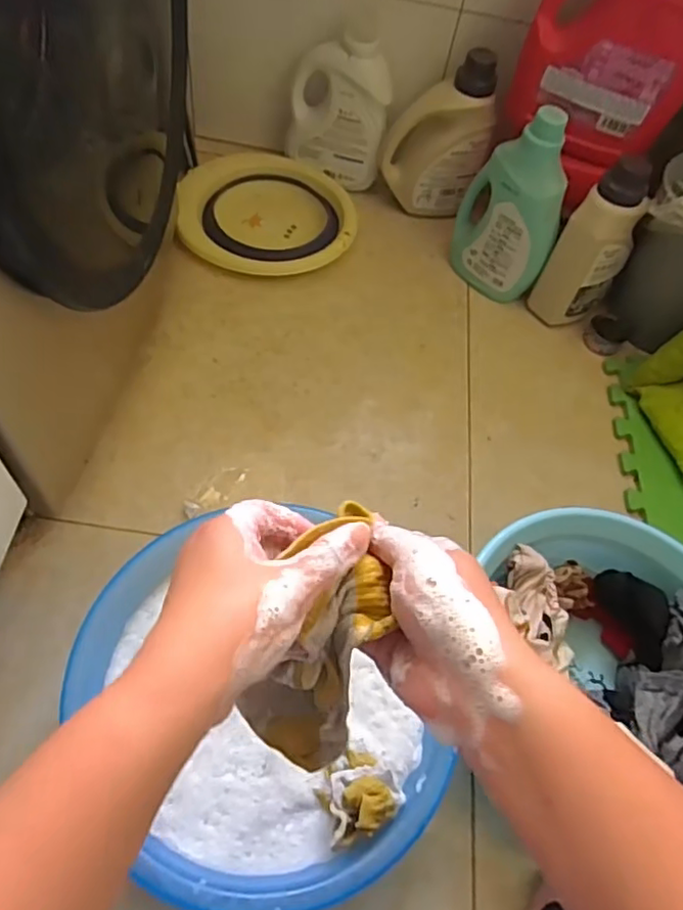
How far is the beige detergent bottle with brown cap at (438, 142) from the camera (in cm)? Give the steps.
Opposite edges: (491, 49), (403, 209)
Actual span ≈ 32.0 cm
Span in pixels = √((491 - 403)² + (209 - 49)²) = 183 px
Focal length ≈ 610 px
Distance from the camera = focal length · actual span / span in pixels = 610 · 32.0 / 183 = 106.7 cm
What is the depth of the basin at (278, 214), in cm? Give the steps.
Opposite edges: (177, 214), (357, 215)
Actual span ≈ 32.2 cm
Span in pixels = √((357 - 177)² + (215 - 214)²) = 180 px
Distance from the camera = focal length · actual span / span in pixels = 610 · 32.2 / 180 = 109.1 cm
